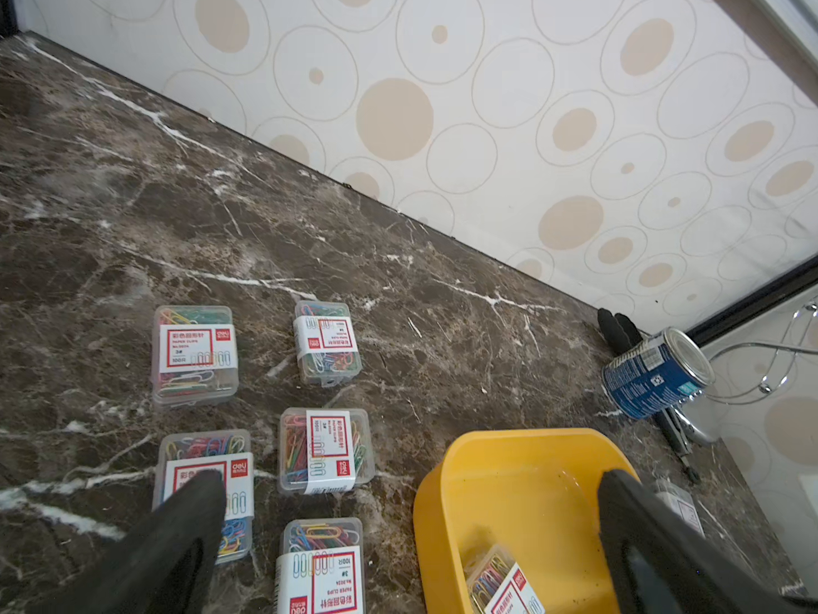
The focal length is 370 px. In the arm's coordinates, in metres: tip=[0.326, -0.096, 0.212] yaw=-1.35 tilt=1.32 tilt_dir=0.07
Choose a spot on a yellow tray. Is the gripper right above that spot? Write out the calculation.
Yellow tray: at (511, 490)
Spot straight below the gripper: (229, 606)
Offset right in the picture ≈ 0.229 m
Offset up in the picture ≈ 0.095 m
Picture right, in the arm's axes = (cos(yaw), sin(yaw)) = (cos(-1.35), sin(-1.35)) = (0.219, -0.976)
Picture up, in the arm's axes = (-sin(yaw), cos(yaw)) = (0.976, 0.219)
Move = offset right * picture right + offset up * picture up = 0.229 * (0.219, -0.976) + 0.095 * (0.976, 0.219) = (0.143, -0.203) m
Target = tip + move = (0.326, -0.096) + (0.143, -0.203) = (0.469, -0.299) m
Distance to move = sqrt(0.143^2 + (-0.203)^2) = 0.248 m
Lined up (within 0.02 m)? 0.248 >= 0.02, so no
